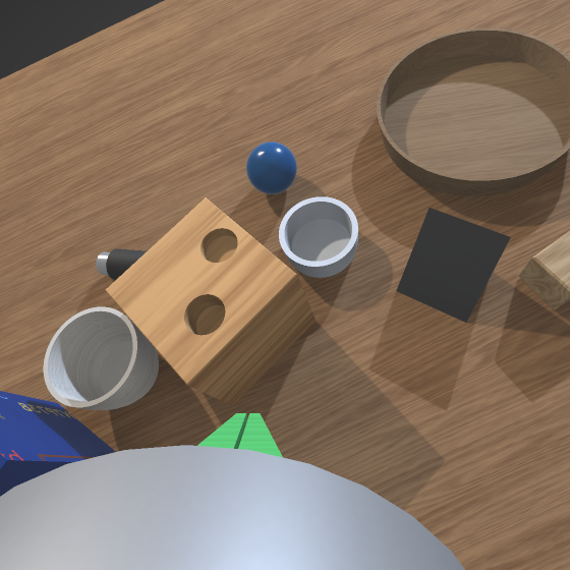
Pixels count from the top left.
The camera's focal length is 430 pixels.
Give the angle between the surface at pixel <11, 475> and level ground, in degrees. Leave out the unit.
90
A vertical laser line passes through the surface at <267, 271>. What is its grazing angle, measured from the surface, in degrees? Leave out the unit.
90
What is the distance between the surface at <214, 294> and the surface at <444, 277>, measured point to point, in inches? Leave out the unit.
6
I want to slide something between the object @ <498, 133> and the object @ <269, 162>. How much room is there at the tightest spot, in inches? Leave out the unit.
3
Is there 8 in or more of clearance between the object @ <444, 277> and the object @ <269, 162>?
No
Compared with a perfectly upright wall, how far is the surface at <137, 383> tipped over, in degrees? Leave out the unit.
4
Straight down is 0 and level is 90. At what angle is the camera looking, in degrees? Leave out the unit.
26
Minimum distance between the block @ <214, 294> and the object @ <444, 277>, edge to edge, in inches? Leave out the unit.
2
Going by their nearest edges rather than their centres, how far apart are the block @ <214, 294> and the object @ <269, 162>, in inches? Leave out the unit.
2
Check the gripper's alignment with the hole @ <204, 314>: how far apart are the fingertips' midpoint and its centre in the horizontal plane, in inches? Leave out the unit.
3
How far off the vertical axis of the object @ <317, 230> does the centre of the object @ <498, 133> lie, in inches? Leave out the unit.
6
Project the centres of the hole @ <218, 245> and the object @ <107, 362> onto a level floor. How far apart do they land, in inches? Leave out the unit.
4
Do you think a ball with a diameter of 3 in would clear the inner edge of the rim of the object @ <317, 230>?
No
